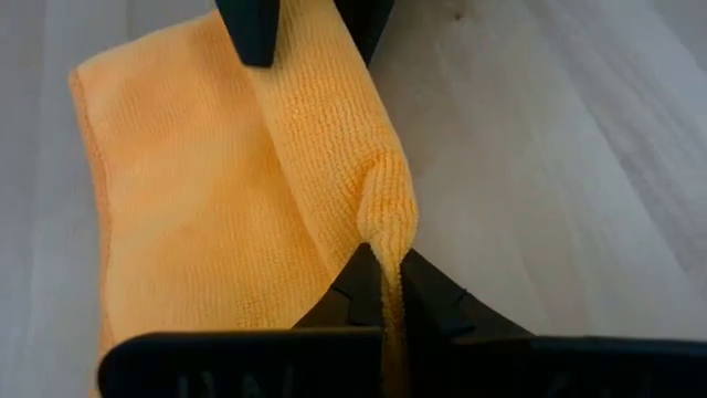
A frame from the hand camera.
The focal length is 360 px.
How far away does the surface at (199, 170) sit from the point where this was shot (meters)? Roughly 0.147 meters.
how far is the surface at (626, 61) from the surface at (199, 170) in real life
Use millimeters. Looks like 184 millimeters.
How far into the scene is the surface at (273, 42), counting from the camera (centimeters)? Somewhere near 11.5 centimeters.
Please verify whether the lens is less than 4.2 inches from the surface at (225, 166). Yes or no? No
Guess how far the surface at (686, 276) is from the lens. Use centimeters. Estimated at 11.9 centimeters.
